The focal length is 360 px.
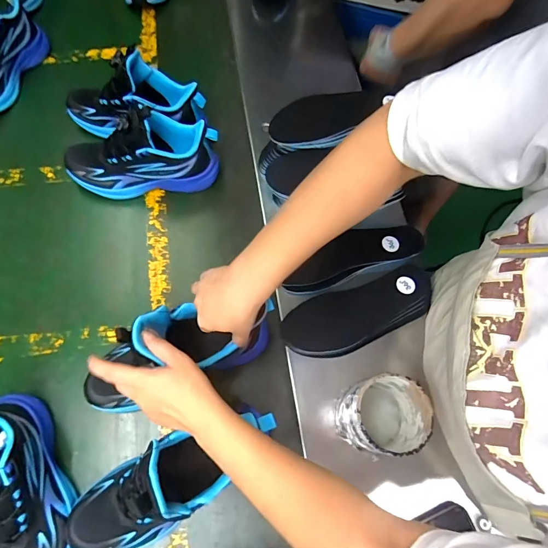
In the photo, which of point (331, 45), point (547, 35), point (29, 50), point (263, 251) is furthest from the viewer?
point (331, 45)

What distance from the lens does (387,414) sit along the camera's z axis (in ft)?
1.521

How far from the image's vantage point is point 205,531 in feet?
1.481

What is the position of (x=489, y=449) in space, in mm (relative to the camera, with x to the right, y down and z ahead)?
(146, 119, 245)

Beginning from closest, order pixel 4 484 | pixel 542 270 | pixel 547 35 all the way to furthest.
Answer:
1. pixel 547 35
2. pixel 542 270
3. pixel 4 484

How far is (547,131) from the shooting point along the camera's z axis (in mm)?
203

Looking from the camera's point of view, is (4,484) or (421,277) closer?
(4,484)

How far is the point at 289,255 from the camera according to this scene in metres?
0.320

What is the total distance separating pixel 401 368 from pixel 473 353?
0.339 meters

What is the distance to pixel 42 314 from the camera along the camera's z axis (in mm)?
553

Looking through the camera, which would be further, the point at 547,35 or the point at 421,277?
the point at 421,277

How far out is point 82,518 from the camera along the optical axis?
40.8 centimetres

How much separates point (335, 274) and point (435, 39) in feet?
1.365

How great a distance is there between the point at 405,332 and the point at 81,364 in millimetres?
499

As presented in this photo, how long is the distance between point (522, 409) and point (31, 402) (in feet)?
1.787

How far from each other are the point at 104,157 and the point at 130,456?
0.452 meters

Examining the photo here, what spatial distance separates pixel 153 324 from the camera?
1.376ft

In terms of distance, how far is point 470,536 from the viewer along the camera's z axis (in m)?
0.243

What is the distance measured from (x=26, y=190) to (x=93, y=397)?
1.324ft

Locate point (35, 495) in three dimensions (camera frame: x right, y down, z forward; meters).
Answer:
(-0.271, 0.252, 0.410)

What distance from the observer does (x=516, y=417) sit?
238mm

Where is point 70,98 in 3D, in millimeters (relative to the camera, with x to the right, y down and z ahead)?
(-363, -313, 646)

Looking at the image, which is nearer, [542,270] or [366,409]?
[542,270]
